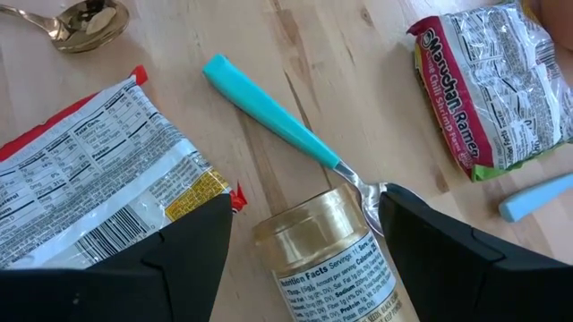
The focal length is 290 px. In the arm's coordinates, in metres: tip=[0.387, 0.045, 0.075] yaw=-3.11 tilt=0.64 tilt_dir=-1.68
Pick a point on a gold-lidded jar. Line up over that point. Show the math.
Gold-lidded jar: at (330, 255)
Spot straight below the gripper: (300, 215)
Offset right in the image ≈ 0.014 m
Offset up in the image ≈ -0.018 m
Image right, in the arm's axes = (cos(yaw), sin(yaw)) = (cos(-3.11), sin(-3.11)) = (-1.000, -0.032)
Image up, in the arm's axes = (-sin(yaw), cos(yaw)) = (0.032, -1.000)
Move = offset right · image right + offset up · image up = 0.014 · (-1.000, -0.032) + (-0.018) · (0.032, -1.000) = (-0.015, 0.018) m
Goal = tip + move = (0.387, 0.045) + (-0.015, 0.018) = (0.372, 0.063) m
Distance to move = √((-0.015)² + 0.018²) = 0.023 m
Already lined up (within 0.02 m)? 0.023 ≥ 0.02, so no
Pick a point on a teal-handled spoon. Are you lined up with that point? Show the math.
Teal-handled spoon: at (285, 121)
Spot straight below the gripper: (300, 215)
Offset right in the image ≈ -0.003 m
Offset up in the image ≈ 0.064 m
Image right, in the arm's axes = (cos(yaw), sin(yaw)) = (cos(-3.11), sin(-3.11)) = (-1.000, -0.032)
Image up, in the arm's axes = (-sin(yaw), cos(yaw)) = (0.032, -1.000)
Move = offset right · image right + offset up · image up = -0.003 · (-1.000, -0.032) + 0.064 · (0.032, -1.000) = (0.005, -0.064) m
Goal = tip + move = (0.387, 0.045) + (0.005, -0.064) = (0.392, -0.019) m
Distance to move = √(0.005² + (-0.064)²) = 0.064 m
Lined up (within 0.02 m)? 0.064 ≥ 0.02, so no
